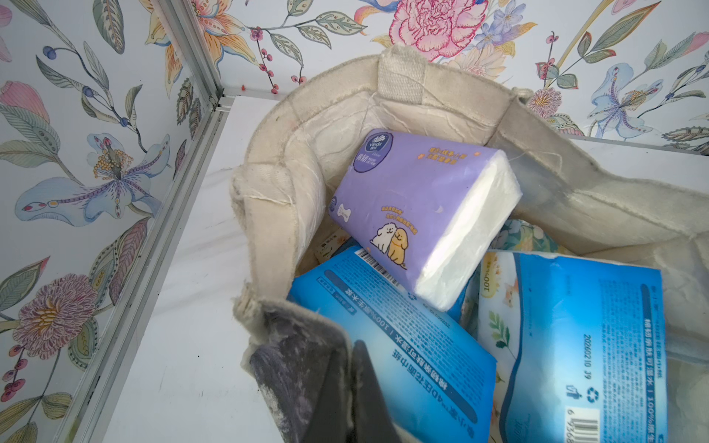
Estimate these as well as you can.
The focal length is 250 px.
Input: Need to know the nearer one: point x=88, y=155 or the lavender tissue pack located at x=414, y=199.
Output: lavender tissue pack located at x=414, y=199
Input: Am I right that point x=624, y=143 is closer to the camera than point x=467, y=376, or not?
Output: no
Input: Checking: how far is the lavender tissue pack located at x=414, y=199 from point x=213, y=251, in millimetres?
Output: 338
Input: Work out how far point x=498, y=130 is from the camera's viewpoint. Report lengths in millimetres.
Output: 192
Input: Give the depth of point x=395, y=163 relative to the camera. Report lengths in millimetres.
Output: 197
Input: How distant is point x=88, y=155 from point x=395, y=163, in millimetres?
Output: 401
